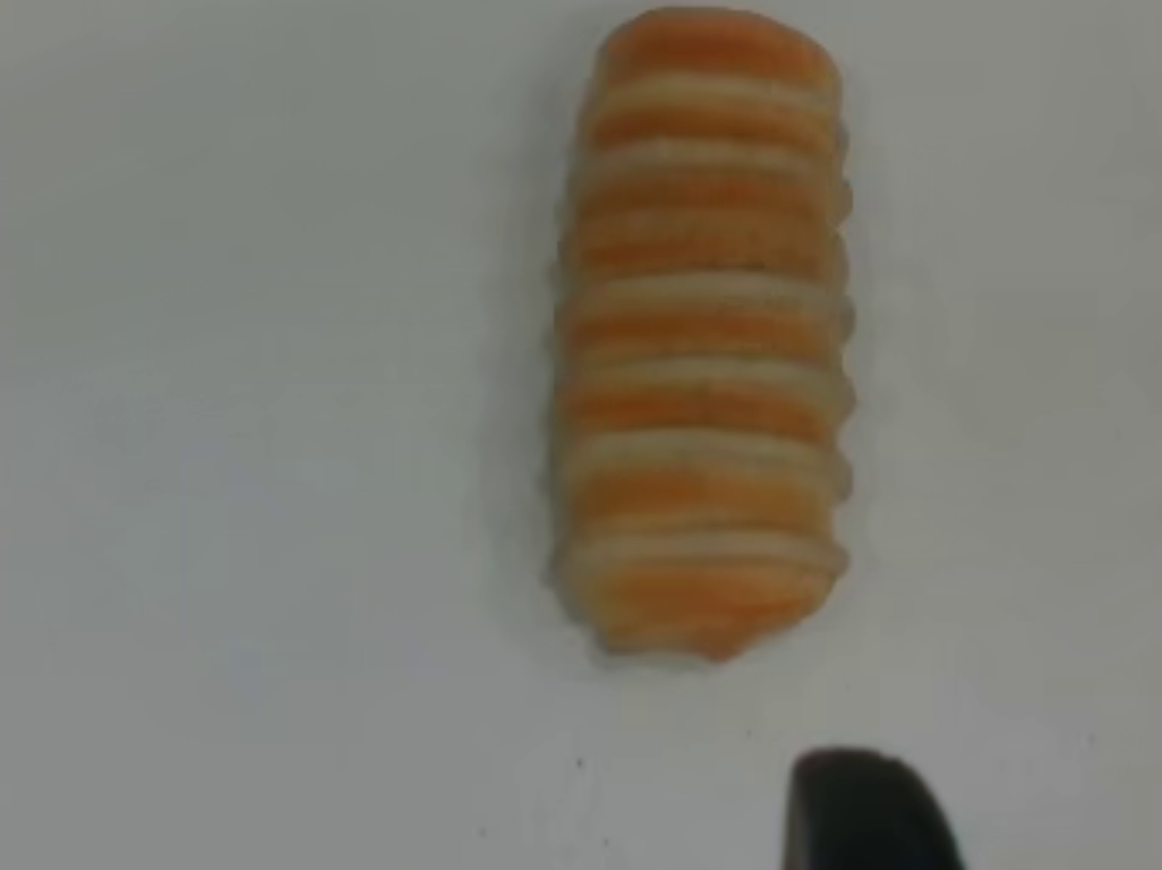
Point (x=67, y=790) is 0.0cm above the table.
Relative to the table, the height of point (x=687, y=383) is 3.9cm.
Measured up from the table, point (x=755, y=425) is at 4.1cm.
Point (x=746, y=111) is 3.9cm above the table.
